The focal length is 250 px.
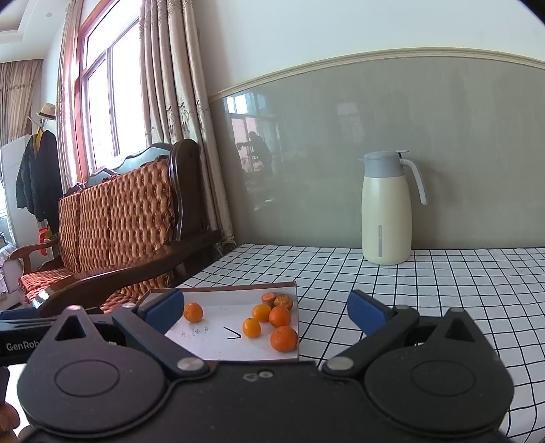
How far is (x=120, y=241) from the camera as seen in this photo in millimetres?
961

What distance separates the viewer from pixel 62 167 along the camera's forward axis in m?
1.513

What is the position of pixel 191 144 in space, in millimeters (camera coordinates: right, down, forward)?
(-261, -300, 825)

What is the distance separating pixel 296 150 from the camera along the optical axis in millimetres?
750

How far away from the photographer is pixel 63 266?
1.486 m

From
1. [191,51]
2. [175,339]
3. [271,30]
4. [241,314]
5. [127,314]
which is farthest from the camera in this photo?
[191,51]

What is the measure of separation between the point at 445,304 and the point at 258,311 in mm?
355

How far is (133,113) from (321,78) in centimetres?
110.0

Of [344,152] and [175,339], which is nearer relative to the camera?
[175,339]

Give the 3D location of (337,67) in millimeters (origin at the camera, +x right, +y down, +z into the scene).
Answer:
(206, -475, 606)

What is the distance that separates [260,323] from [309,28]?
32.91 inches

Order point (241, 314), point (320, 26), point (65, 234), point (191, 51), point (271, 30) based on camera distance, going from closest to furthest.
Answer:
point (241, 314) < point (320, 26) < point (271, 30) < point (191, 51) < point (65, 234)

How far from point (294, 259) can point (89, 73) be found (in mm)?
2180

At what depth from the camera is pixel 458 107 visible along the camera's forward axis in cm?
47.4

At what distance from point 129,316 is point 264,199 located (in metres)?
0.792

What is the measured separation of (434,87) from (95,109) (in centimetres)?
208.1

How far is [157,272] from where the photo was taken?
64.7cm

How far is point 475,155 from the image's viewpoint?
19.25 inches

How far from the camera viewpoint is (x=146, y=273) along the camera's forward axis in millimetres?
613

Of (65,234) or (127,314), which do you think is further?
(65,234)

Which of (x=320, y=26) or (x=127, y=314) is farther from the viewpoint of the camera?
(x=320, y=26)

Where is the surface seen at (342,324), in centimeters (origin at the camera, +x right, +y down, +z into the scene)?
(13.1, 16.1, 40.3)

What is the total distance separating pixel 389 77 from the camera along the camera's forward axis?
0.545 meters
